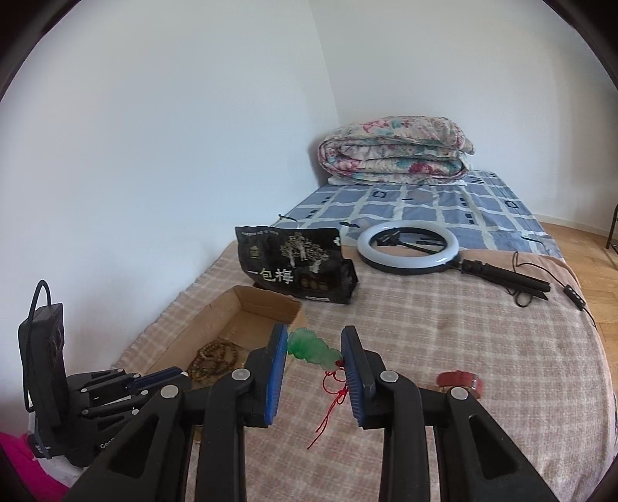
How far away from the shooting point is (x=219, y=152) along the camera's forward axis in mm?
625

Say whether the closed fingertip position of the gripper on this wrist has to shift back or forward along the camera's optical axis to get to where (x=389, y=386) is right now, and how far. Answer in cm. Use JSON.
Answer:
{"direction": "back", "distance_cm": 6.1}

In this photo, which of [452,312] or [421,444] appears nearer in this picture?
[421,444]

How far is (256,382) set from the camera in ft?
0.242

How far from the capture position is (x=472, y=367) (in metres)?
0.254

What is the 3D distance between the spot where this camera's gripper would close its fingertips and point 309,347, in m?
0.013

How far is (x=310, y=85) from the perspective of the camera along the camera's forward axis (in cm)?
101.6

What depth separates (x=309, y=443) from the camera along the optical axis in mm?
230

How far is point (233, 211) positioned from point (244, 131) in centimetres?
28.7

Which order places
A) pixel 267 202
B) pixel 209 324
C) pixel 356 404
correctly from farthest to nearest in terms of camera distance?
pixel 267 202, pixel 209 324, pixel 356 404

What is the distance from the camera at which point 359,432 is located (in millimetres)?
231

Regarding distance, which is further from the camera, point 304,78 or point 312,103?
point 312,103

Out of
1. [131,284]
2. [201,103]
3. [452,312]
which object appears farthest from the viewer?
[201,103]

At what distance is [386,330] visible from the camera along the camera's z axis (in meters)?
0.355

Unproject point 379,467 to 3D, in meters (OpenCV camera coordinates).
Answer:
(0.077, 0.222, 0.186)

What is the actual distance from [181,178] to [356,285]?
51.3cm

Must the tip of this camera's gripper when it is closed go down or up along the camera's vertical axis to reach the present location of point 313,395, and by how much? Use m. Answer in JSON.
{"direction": "down", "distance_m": 0.135}

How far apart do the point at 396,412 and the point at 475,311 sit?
38.2 centimetres

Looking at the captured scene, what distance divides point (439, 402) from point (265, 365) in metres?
0.064

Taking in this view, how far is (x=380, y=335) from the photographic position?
0.350 metres

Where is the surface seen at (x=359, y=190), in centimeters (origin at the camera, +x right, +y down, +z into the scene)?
(22.2, -36.0, 104.1)

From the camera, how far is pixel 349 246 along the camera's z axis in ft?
1.982

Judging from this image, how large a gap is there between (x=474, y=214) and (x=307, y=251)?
0.635 meters

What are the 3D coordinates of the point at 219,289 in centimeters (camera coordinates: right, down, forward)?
(-22.3, 5.1, 54.9)

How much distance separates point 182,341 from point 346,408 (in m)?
0.279

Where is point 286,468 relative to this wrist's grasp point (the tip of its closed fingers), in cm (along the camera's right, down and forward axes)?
(-3.0, 19.9, 7.5)

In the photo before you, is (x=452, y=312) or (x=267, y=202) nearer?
(x=452, y=312)
